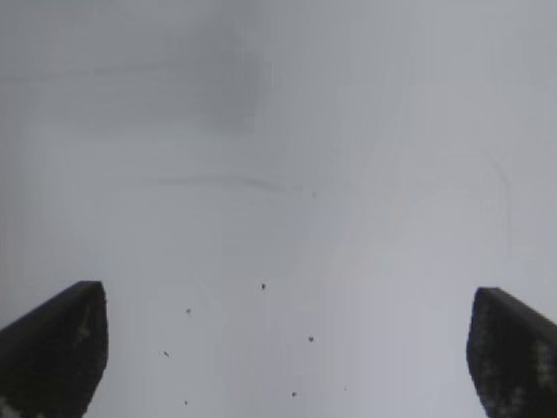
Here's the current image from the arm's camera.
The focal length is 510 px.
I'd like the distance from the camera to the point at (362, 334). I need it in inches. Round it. About 13 inches.
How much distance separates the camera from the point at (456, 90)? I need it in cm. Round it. About 31 centimetres.
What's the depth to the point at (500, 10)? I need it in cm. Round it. About 31 centimetres.
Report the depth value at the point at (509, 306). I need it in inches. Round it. About 4 inches.
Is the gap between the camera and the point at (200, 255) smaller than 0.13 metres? No.
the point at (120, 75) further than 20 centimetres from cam Yes.
